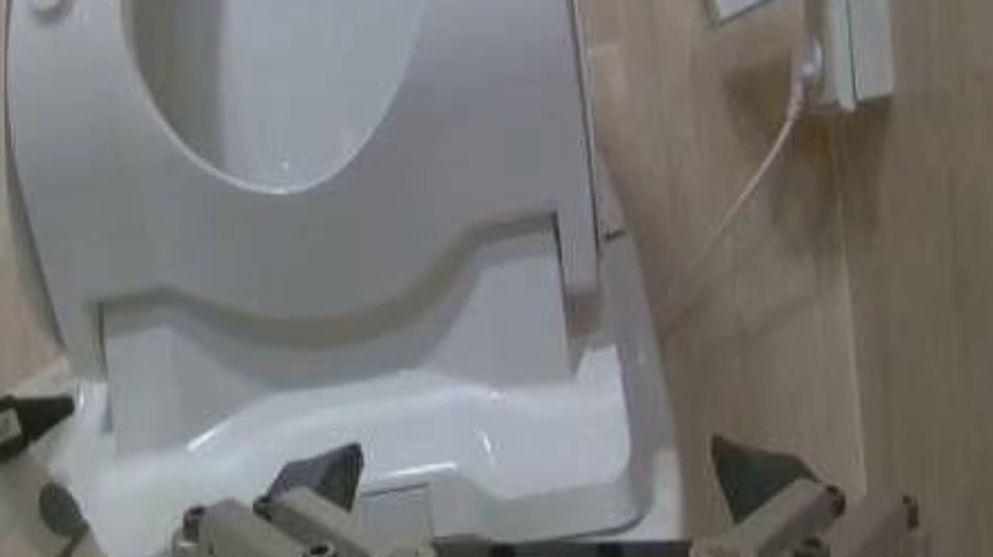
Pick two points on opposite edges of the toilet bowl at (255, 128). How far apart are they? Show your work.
Actual size ≈ 37.0 cm
Opposite edges: (13, 159), (584, 88)
Apparent size = sqrt((584 - 13)^2 + (159 - 88)^2) = 575 px
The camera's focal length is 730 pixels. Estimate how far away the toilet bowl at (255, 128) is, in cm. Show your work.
Depth = focal length * actual size / apparent size = 730 * 37.0 / 575 = 47.0 cm
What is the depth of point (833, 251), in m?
0.746
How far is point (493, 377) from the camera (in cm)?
44.9
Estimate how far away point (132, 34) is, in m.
0.474
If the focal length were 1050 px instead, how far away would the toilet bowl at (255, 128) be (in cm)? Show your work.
Depth = focal length * actual size / apparent size = 1050 * 37.0 / 575 = 67.6 cm
